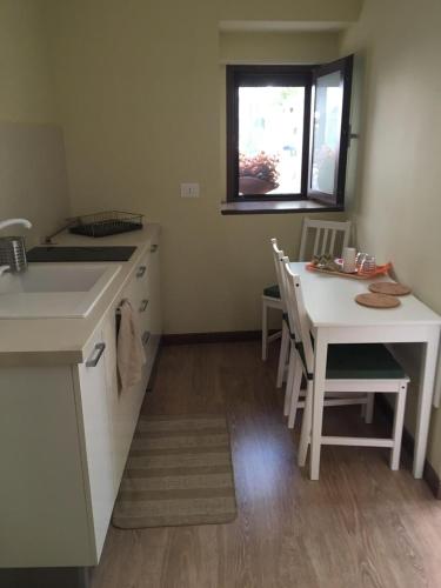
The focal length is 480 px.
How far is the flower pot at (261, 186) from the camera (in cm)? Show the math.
Opposite edges: (238, 185), (278, 185)
Actual span ≈ 30.7 cm
Apparent span = 278 - 238 = 40 px
Depth = focal length · actual span / apparent span = 480 · 30.7 / 40 = 368.4 cm
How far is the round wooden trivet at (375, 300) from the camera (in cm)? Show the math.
Opposite edges: (354, 299), (400, 303)
Actual span ≈ 20.9 cm
Apparent span = √((400 - 354)² + (303 - 299)²) = 46 px
Depth = focal length · actual span / apparent span = 480 · 20.9 / 46 = 218.1 cm
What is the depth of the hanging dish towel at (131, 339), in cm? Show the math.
Opposite edges: (126, 299), (130, 388)
Actual span ≈ 35.4 cm
Apparent span = √((130 - 126)² + (388 - 299)²) = 89 px
Depth = focal length · actual span / apparent span = 480 · 35.4 / 89 = 190.9 cm
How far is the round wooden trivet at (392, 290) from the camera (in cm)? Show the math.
Opposite edges: (369, 285), (411, 291)
Actual span ≈ 20.4 cm
Apparent span = √((411 - 369)² + (291 - 285)²) = 42 px
Depth = focal length · actual span / apparent span = 480 · 20.4 / 42 = 233.1 cm
